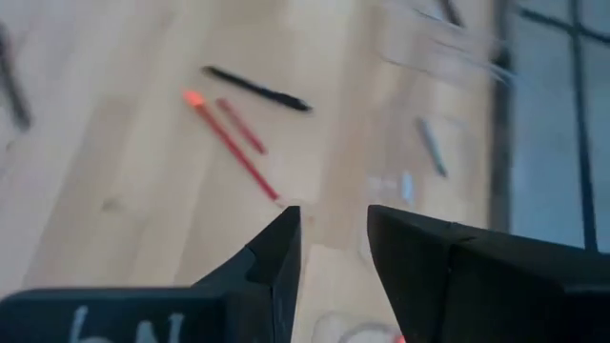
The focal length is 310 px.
Prompt: Is the target, the black pen at (x=291, y=101), left or right of where the fingers are?
Response: left

Prompt: Should the TCP slide left or right to align with the orange-tipped red stick at (x=193, y=98)?
Response: left

Prompt: Along the approach direction, how far must the gripper still advance to reach the black pen at (x=291, y=101) (cm)? Just the number.
Response: 31.5

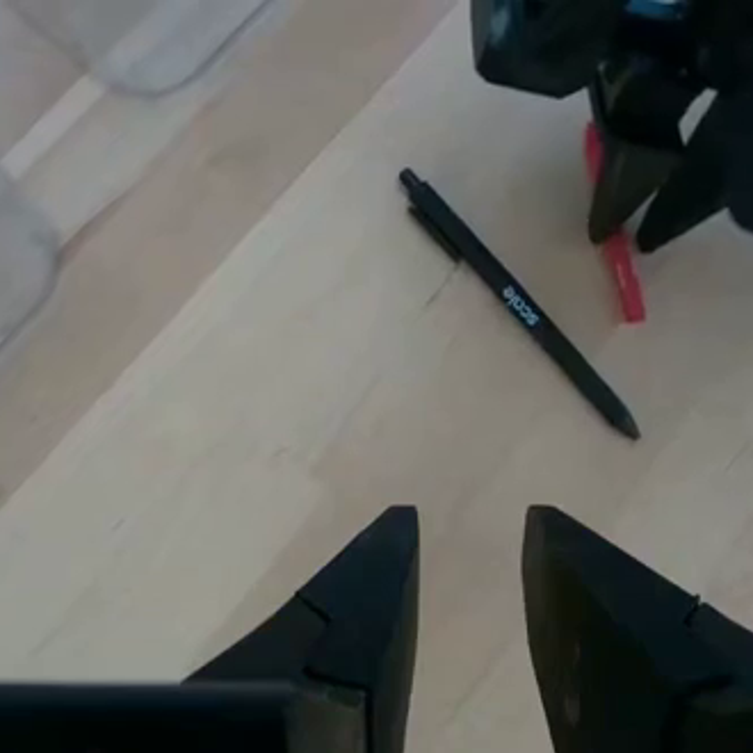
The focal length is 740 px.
Prompt: Along the approach direction, how far must the gripper still advance to reach the black pen at (x=448, y=229) (cm)? Just the number.
Response: 21.7

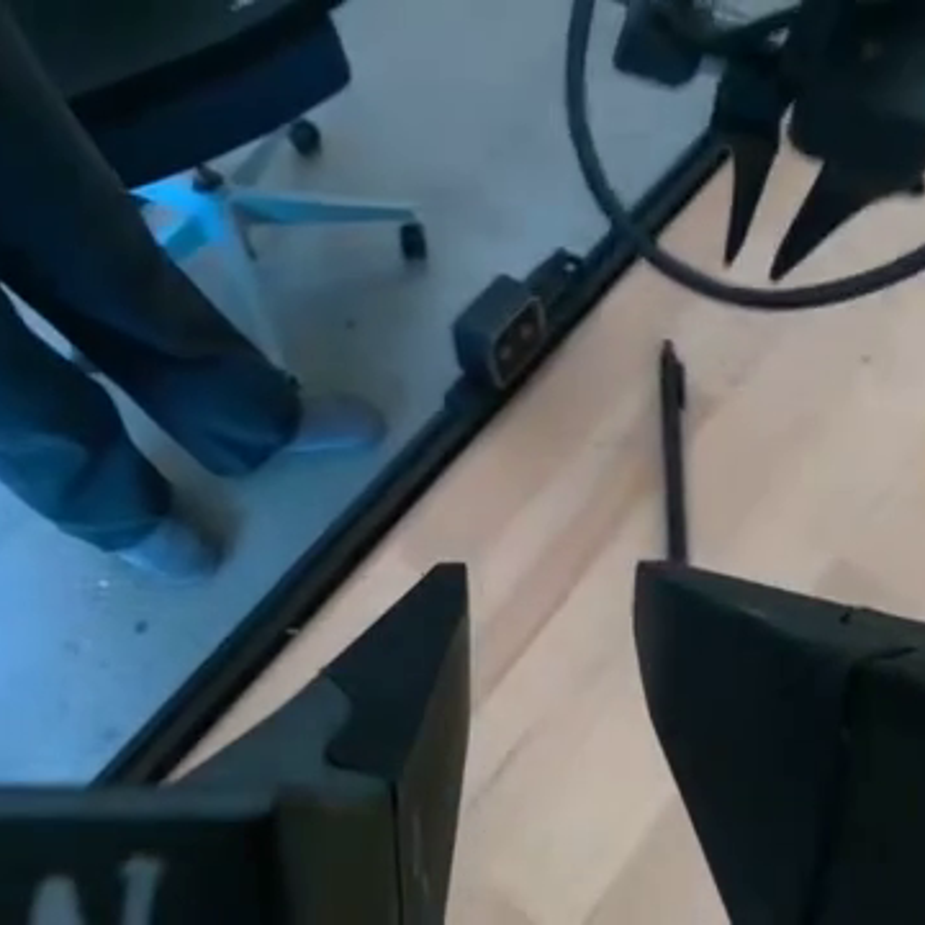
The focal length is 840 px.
Prompt: Along the approach direction, how far must the gripper still advance to reach the black stick (cm)? Just the number.
Response: 36.4

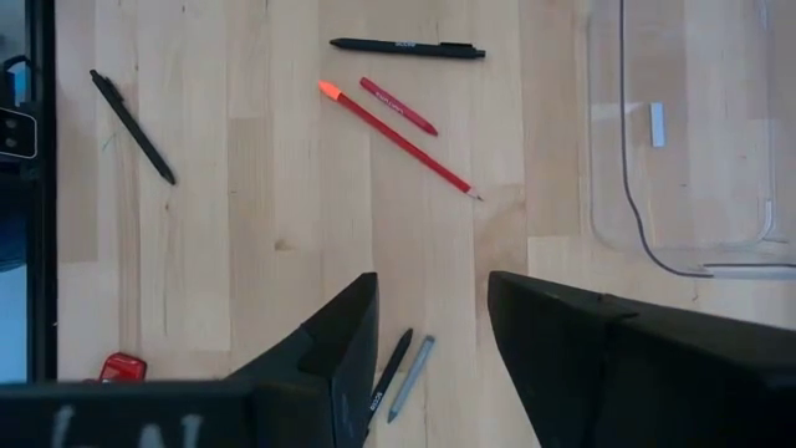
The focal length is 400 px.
Prompt: Along the approach direction, how far must the gripper still advance to reach the orange cap (cm)? Just the number.
Response: 30.4

